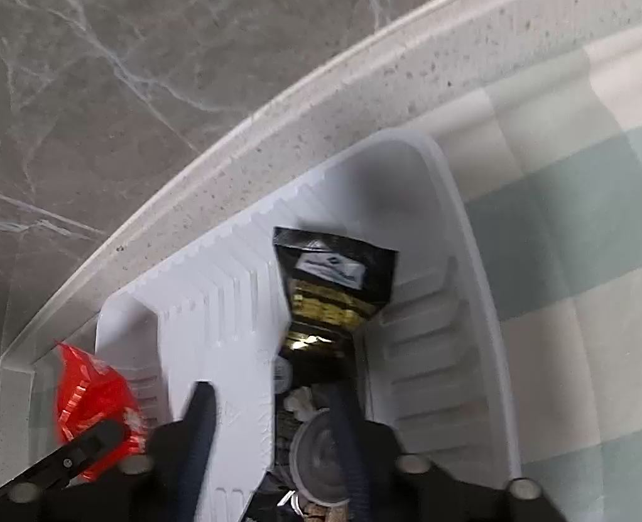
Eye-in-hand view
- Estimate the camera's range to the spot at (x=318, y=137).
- ~16.6 cm
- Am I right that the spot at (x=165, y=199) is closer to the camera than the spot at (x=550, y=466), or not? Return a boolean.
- false
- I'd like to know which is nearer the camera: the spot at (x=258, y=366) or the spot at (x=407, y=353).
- the spot at (x=407, y=353)
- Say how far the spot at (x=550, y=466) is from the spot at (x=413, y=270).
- ~9.8 cm
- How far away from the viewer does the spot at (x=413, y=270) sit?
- ~16.0 cm
